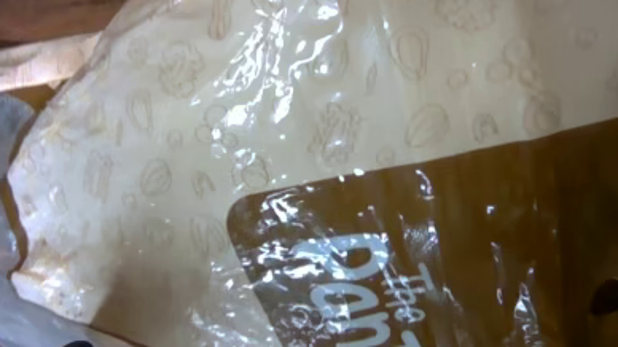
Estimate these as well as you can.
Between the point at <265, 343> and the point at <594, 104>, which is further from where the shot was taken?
Of the two, the point at <594, 104> and the point at <265, 343>, the farther is the point at <265, 343>.
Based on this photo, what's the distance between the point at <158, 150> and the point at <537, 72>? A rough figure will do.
As the crow flies, the point at <158, 150> to the point at <537, 72> is 68 millimetres.
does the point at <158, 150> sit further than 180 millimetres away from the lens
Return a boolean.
false
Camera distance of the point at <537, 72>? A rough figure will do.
The range from the camera to the point at <537, 72> is 68 millimetres.
